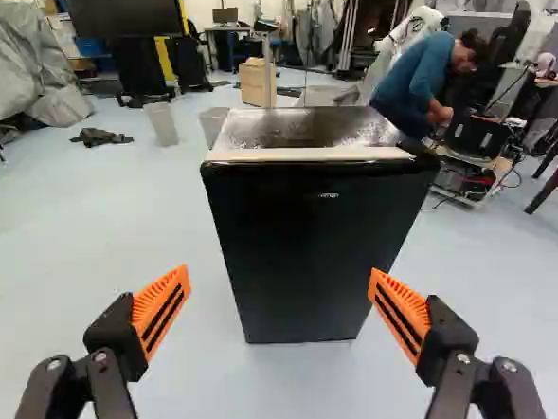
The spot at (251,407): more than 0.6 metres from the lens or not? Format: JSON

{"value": true}

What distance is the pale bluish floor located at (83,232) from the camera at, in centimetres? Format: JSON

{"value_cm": 143.4}

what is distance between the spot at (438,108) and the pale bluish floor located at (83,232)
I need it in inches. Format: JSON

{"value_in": 94.8}

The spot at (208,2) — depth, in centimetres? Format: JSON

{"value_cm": 589.1}

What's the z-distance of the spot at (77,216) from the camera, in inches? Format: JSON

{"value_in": 61.8}

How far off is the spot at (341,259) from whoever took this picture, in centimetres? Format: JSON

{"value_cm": 58.1}

